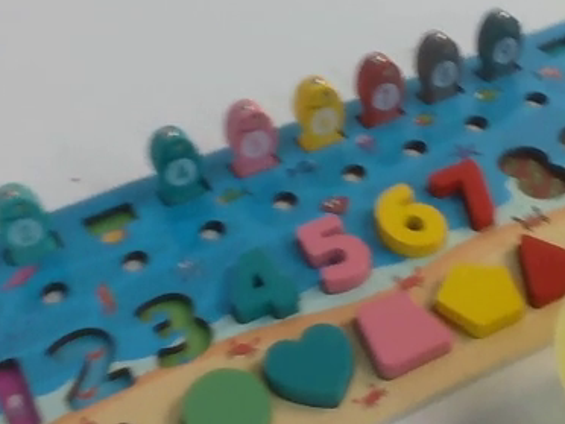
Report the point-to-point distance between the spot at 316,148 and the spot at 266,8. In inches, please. 6.0 inches
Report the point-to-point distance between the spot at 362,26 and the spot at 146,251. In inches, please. 8.3 inches
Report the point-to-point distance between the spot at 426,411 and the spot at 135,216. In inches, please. 6.7 inches
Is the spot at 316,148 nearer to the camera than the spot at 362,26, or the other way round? the spot at 316,148
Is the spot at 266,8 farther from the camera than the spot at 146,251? yes
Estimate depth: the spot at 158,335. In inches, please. 15.0 inches
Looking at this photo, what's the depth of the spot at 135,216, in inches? 17.3 inches
